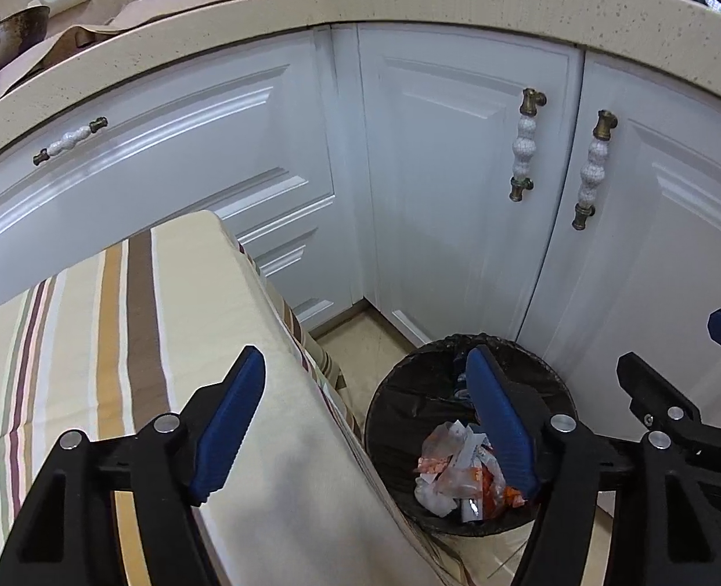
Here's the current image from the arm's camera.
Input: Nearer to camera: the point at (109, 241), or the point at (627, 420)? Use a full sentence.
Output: Depth-wise, of the point at (109, 241) and the point at (627, 420), the nearer is the point at (627, 420).
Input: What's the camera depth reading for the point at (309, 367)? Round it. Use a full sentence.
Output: The camera sees the point at (309, 367) at a depth of 11in.
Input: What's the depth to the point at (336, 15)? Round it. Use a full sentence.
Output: The scene depth at the point at (336, 15) is 15in.
